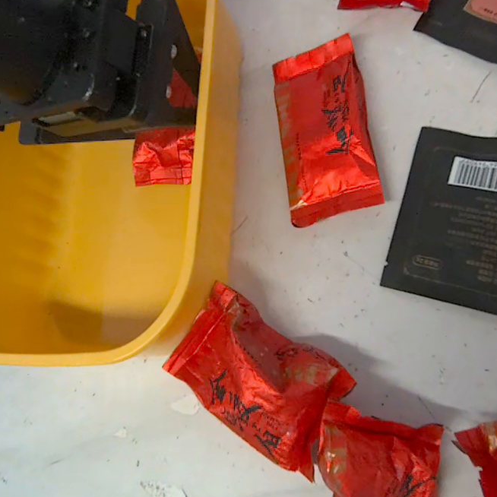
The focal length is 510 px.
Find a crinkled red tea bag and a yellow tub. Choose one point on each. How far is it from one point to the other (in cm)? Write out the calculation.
Crinkled red tea bag: at (264, 379), depth: about 24.4 cm
Yellow tub: at (91, 259), depth: about 34.8 cm
Gap across the image: about 12.8 cm
Depth gap = 34.8 - 24.4 = 10.4 cm
Total distance = sqrt(gap across the image^2 + depth gap^2) = sqrt(12.8^2 + 10.4^2) = 16.5 cm
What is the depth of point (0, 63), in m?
0.23
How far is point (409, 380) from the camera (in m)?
0.26
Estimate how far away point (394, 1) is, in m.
0.31
